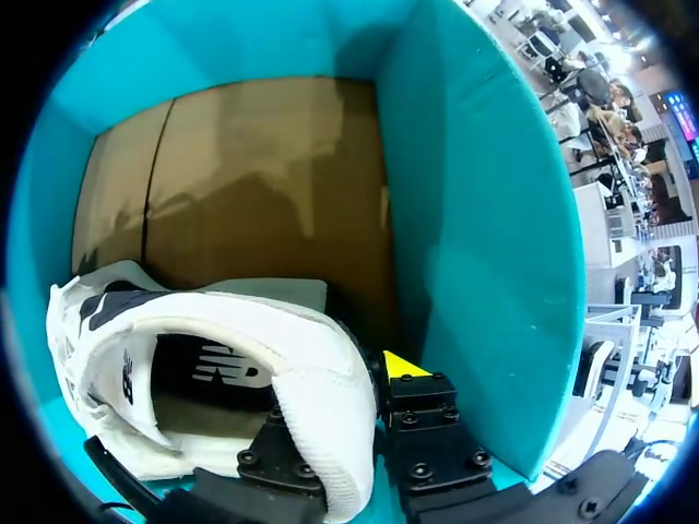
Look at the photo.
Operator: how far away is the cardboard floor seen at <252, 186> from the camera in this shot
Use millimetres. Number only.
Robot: 148
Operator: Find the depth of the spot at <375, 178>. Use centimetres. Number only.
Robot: 17.3
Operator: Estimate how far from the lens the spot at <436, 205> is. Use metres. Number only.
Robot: 0.118
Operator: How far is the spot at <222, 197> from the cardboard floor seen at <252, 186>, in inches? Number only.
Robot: 1.0
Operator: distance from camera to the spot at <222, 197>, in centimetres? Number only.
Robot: 14.2
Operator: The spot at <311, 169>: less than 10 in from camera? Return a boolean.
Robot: True
